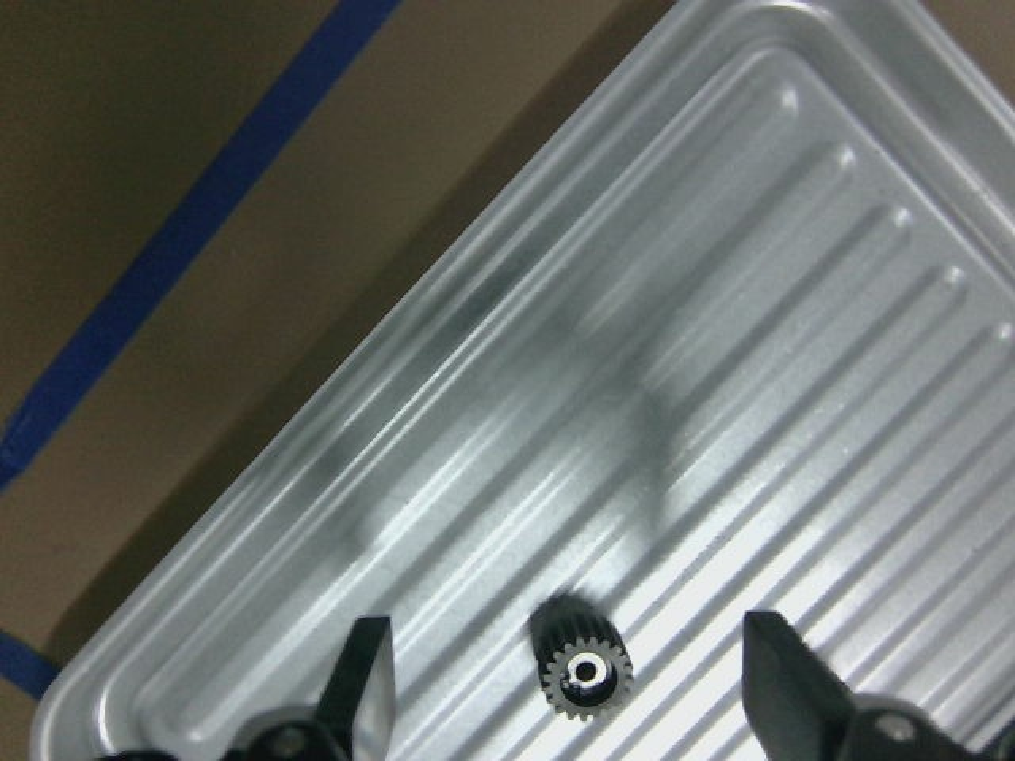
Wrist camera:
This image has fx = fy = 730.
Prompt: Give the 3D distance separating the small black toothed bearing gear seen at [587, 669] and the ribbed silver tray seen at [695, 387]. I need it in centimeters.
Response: ~7.1 centimeters

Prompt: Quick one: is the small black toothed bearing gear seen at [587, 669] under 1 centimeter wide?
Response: no

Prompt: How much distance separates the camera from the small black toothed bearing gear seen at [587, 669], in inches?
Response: ~6.8 inches

